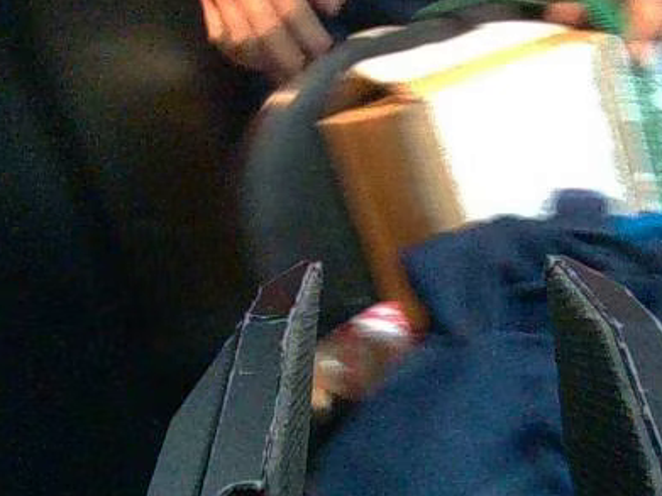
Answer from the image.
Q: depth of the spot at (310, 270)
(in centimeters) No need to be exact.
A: Approximately 10 centimeters
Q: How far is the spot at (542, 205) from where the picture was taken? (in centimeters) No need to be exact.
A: Approximately 37 centimeters
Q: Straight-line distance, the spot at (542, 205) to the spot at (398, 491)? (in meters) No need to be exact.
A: Approximately 0.20 meters
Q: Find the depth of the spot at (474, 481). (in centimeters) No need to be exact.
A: Approximately 21 centimeters
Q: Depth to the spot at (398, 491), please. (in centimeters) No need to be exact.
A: Approximately 23 centimeters
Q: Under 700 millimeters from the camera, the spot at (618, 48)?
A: Yes
